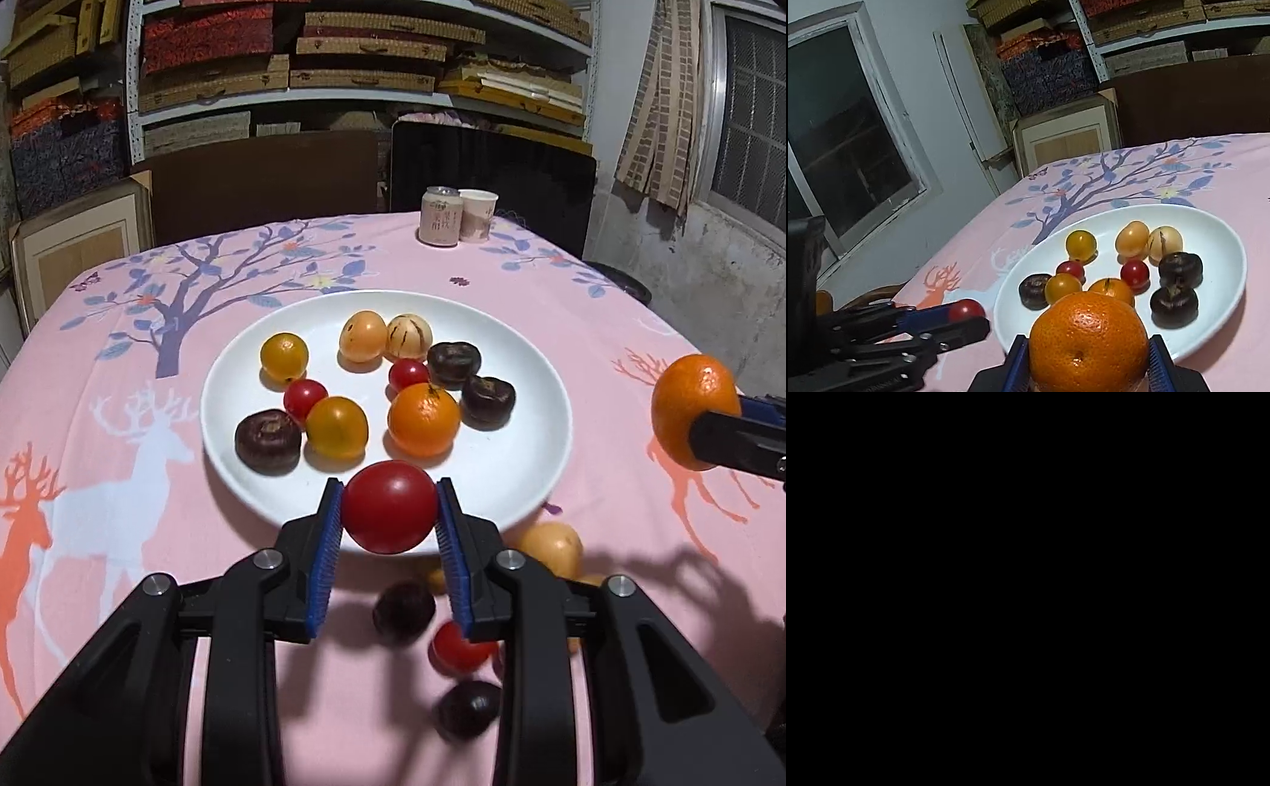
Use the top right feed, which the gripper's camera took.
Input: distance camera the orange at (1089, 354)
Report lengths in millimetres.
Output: I'd say 92 mm.
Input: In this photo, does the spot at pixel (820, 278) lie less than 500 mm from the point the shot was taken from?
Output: no
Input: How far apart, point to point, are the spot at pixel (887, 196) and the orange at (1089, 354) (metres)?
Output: Approximately 1.558 m.
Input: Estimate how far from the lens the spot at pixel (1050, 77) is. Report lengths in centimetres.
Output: It's 168.7 cm away.
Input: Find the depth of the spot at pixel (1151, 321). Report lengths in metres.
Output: I'd estimate 0.241 m.
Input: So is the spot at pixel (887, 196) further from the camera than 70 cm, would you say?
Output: yes
